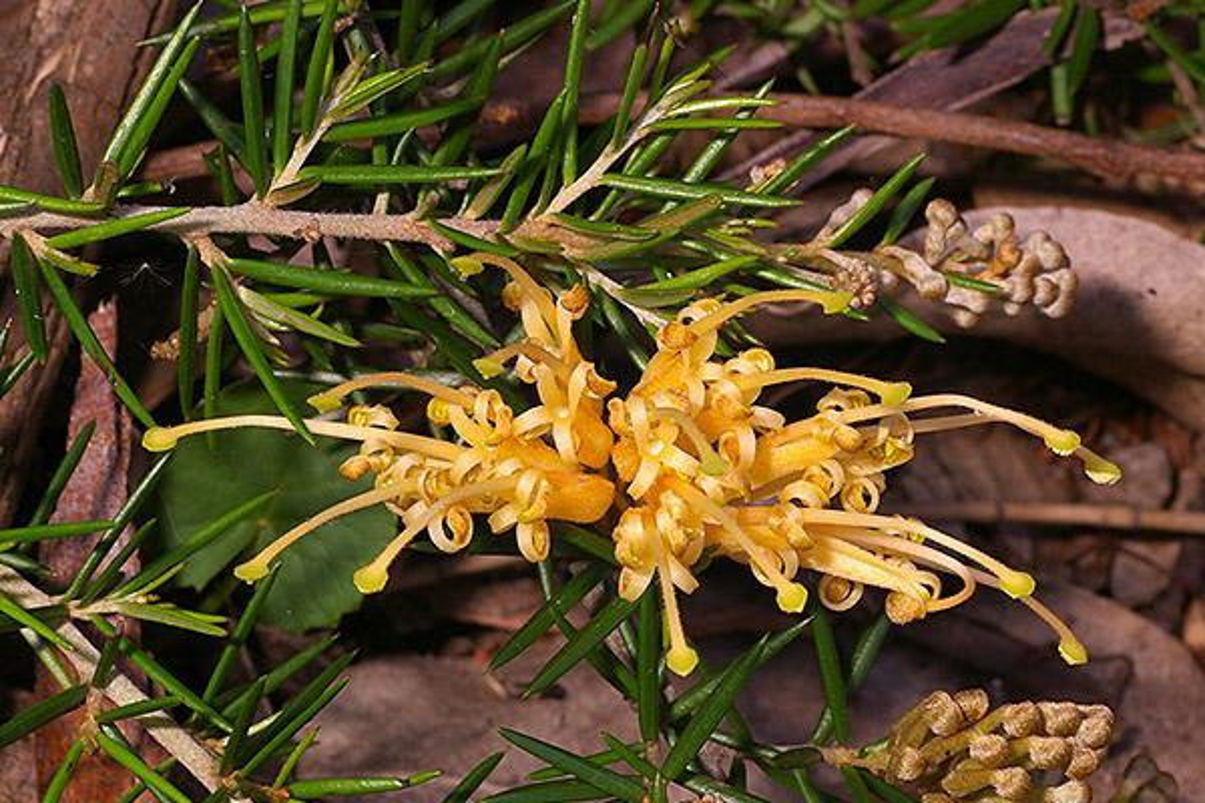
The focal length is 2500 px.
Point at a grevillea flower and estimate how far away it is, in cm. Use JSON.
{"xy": [673, 462], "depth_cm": 14.9}
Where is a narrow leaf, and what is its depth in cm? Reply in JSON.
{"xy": [252, 105], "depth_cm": 15.9}
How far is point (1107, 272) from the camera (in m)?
0.226
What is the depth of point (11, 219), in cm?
16.1
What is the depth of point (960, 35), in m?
0.221
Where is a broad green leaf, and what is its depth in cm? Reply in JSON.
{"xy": [292, 504], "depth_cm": 20.1}
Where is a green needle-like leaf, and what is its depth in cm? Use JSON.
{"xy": [326, 280], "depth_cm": 16.3}
